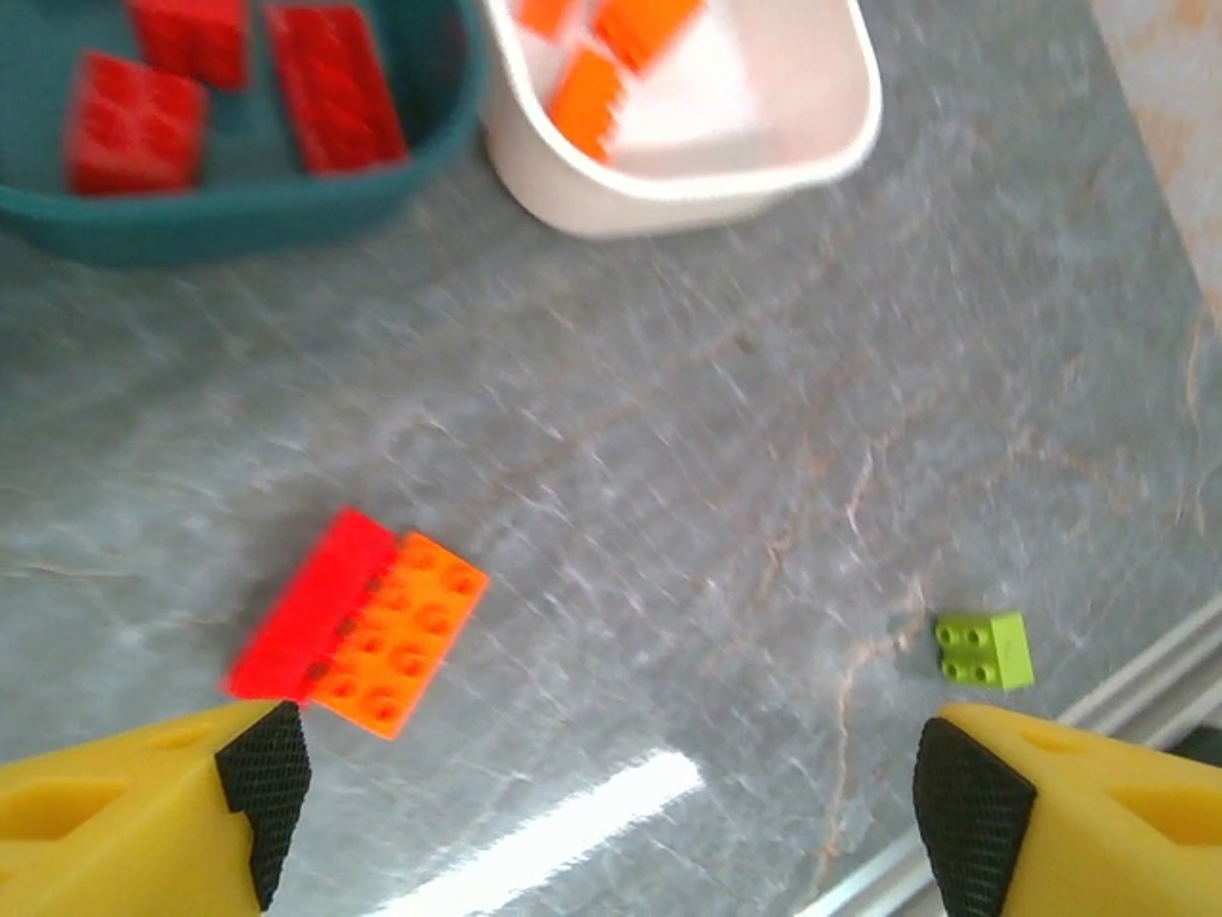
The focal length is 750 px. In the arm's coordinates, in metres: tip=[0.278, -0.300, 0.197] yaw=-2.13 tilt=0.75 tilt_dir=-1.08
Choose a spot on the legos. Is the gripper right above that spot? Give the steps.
Legos: pixel (400, 637)
Where the gripper would land: (397, 654)
Offset right in the image ~ 0.001 m
Offset up in the image ~ 0.006 m
Image right, in the arm's axes = (cos(yaw), sin(yaw)) = (cos(-2.13), sin(-2.13)) = (-0.531, -0.848)
Image up, in the arm's axes = (-sin(yaw), cos(yaw)) = (0.848, -0.531)
Move = offset right * image right + offset up * image up = 0.001 * (-0.531, -0.848) + 0.006 * (0.848, -0.531) = (0.005, -0.004) m
New position = tip + move = (0.278, -0.300) + (0.005, -0.004) = (0.283, -0.304) m
Distance to move = sqrt(0.005**2 + (-0.004)**2) = 0.006 m
Lined up (within 0.02 m)? 0.006 < 0.02, so yes
